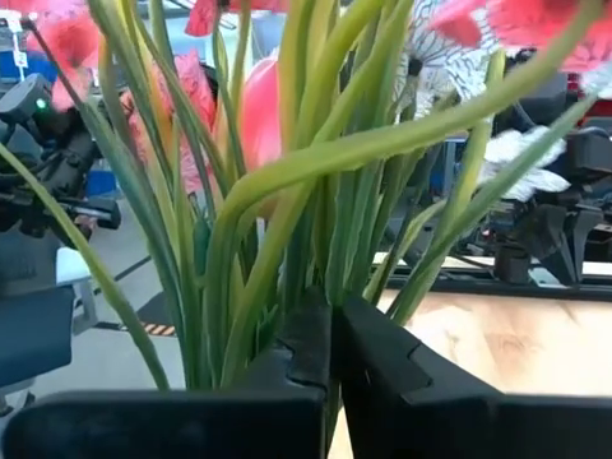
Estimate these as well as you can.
How far off is the spot at (x=84, y=344) from whoever took this picture? -> approximately 6.8 feet
The spot at (x=32, y=251) — depth? -> approximately 4.5 feet
Depth to the spot at (x=18, y=283), please. -> approximately 4.5 feet
